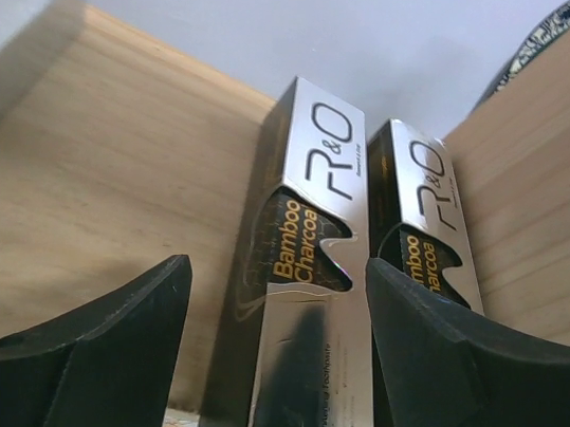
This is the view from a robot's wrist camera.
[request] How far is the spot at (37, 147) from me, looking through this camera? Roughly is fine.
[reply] 18 centimetres
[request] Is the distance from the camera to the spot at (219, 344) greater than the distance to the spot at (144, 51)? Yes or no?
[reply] no
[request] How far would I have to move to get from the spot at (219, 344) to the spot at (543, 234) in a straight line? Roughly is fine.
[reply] 15 centimetres
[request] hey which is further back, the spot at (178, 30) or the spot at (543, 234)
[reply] the spot at (178, 30)
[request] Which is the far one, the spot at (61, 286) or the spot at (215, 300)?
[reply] the spot at (215, 300)
